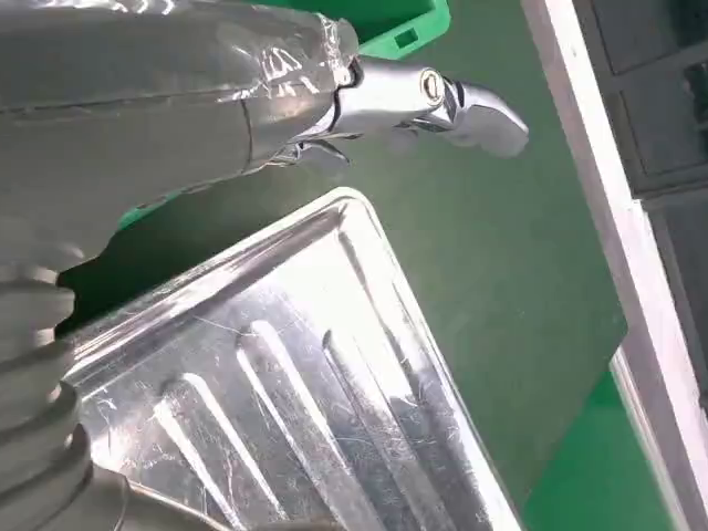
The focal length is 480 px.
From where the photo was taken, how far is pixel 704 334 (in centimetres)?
233.0

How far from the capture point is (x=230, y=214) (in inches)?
12.12

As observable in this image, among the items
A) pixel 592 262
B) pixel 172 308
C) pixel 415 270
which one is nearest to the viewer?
pixel 172 308

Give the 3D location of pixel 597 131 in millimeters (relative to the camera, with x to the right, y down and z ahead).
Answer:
(1083, -599, 2006)

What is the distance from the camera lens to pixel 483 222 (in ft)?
1.578

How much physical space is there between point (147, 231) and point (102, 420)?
109 millimetres

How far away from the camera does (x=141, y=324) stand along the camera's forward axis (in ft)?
0.676

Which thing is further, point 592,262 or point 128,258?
point 592,262

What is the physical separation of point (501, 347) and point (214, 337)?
335 millimetres

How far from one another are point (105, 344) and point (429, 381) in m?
0.184

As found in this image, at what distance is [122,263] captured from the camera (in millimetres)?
263

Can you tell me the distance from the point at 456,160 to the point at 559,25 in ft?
6.119

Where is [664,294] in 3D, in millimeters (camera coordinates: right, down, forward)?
(1552, 147, 2222)

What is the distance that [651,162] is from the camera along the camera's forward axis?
82.99 inches

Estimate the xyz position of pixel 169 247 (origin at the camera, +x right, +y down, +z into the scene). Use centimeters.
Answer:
(-10.4, -1.0, 28.1)

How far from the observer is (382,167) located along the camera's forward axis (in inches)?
15.60

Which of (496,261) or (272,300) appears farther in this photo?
(496,261)

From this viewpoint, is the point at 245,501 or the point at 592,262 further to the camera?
the point at 592,262

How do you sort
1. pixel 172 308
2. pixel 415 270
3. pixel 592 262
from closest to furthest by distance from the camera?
pixel 172 308, pixel 415 270, pixel 592 262

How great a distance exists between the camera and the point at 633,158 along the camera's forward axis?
2.094 meters

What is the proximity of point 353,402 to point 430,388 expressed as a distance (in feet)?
0.182

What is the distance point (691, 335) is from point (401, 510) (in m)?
2.678

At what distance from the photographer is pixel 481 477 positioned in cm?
31.9
